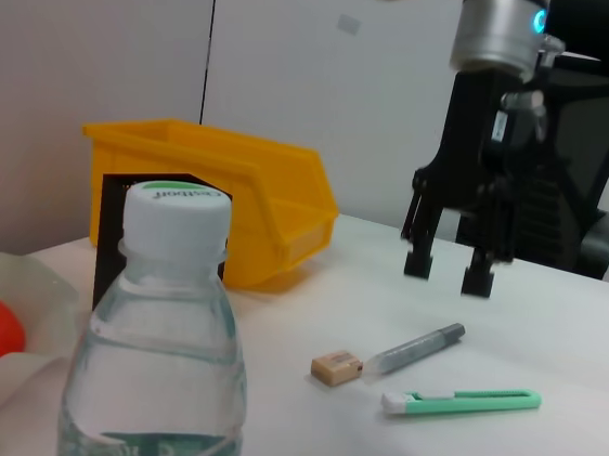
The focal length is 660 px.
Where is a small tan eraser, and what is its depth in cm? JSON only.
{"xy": [338, 368], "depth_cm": 45.9}
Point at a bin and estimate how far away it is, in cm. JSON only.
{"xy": [285, 207], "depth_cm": 69.4}
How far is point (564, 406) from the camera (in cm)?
48.5
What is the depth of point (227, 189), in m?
0.574
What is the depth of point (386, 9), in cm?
88.0
